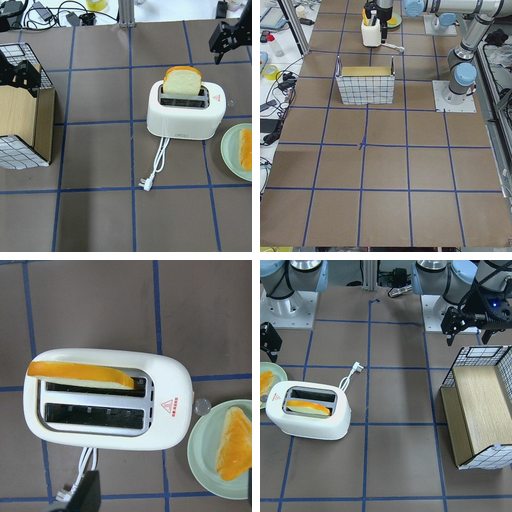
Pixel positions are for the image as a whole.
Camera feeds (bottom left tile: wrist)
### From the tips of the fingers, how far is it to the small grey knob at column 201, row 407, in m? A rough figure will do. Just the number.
0.17

